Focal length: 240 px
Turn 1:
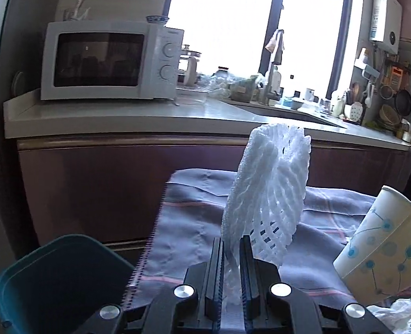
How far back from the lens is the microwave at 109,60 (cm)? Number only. 67.4
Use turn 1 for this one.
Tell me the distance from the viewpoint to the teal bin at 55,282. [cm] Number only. 33.2
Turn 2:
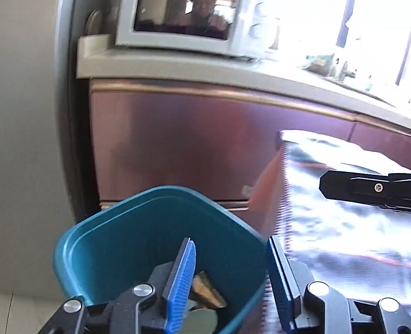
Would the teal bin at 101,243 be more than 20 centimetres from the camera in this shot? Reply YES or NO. YES.
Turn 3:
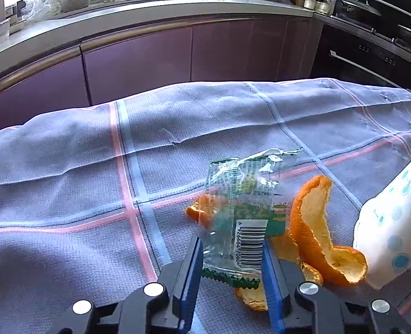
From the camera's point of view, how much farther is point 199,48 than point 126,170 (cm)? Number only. 50.7
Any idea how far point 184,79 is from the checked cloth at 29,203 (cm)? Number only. 64.6
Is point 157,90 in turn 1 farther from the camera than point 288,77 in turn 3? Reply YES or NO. NO.
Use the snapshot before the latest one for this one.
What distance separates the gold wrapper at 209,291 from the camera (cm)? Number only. 31.1
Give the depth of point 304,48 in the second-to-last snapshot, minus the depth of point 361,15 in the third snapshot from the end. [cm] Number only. -34.1
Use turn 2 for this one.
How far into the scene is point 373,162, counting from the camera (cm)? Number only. 34.5
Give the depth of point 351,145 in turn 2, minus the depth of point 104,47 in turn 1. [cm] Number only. -26.6
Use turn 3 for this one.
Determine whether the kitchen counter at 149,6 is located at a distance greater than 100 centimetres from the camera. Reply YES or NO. NO.
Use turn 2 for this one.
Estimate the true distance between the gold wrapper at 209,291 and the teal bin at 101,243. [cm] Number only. 16.2
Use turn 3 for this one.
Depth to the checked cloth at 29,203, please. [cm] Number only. 15.7
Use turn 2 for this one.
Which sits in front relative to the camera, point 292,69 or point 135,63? point 135,63
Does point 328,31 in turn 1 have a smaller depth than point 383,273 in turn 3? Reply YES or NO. NO.
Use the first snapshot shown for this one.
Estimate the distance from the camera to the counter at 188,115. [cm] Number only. 66.0
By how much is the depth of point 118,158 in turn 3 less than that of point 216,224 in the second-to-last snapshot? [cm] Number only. 9.8
